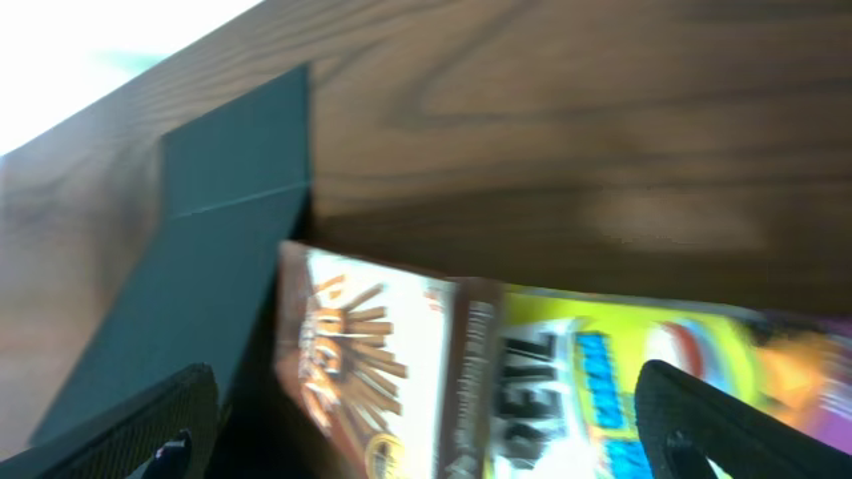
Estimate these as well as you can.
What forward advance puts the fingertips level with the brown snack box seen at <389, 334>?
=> It's 5.5 centimetres.
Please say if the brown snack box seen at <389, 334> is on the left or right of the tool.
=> Should be left.
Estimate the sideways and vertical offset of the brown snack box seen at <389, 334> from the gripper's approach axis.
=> Shift 1.2 centimetres to the left and 2.5 centimetres down.
